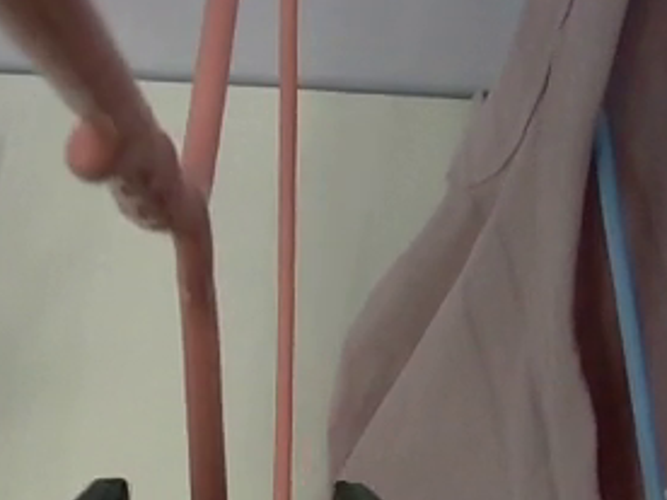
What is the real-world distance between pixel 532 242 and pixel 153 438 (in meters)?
0.33

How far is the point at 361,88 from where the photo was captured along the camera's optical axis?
0.59 metres

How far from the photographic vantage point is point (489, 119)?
0.972 feet

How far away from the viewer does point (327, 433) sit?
0.51m

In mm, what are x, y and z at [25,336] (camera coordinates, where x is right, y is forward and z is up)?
(-181, 541, -50)

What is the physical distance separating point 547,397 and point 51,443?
349 millimetres

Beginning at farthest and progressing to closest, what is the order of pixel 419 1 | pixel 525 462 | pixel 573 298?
1. pixel 419 1
2. pixel 525 462
3. pixel 573 298

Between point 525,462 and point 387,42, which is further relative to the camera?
point 387,42

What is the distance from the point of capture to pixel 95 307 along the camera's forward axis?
1.791 feet

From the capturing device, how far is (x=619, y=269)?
8.34 inches

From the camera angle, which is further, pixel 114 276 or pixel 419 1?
pixel 114 276

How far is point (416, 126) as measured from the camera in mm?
580

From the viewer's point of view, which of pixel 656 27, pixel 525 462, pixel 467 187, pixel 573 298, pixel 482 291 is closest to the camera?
pixel 656 27

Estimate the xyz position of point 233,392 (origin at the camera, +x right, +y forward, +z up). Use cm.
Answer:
(-5.7, 52.6, -8.0)

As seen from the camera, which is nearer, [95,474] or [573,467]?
[573,467]

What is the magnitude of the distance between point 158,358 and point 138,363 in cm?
1.2

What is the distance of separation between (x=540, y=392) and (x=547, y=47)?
3.52 inches

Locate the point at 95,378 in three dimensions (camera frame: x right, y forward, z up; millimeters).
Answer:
(-137, 531, -73)

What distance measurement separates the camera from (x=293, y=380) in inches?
20.79

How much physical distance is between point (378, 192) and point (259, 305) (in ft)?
0.32

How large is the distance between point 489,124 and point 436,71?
27.9 centimetres

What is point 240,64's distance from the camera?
574 millimetres

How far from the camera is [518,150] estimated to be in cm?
26.4
